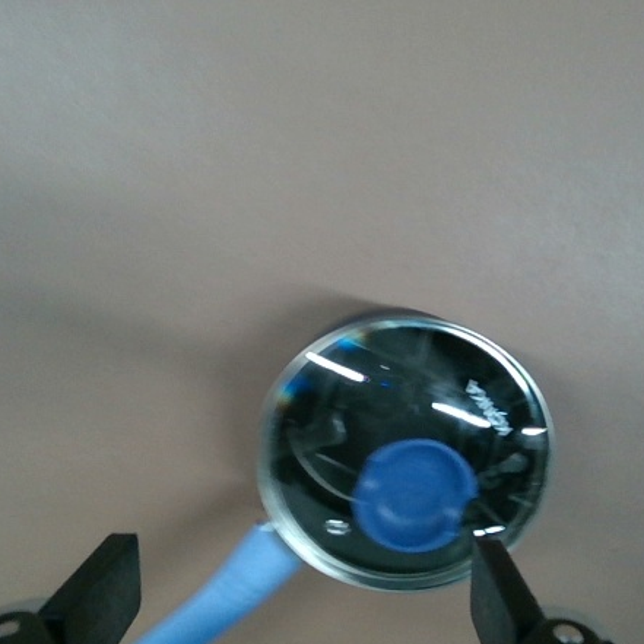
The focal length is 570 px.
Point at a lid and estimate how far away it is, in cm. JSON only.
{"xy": [406, 446], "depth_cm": 28.4}
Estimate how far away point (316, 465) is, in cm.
33.7
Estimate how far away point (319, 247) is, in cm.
38.8
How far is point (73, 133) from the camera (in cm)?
37.3
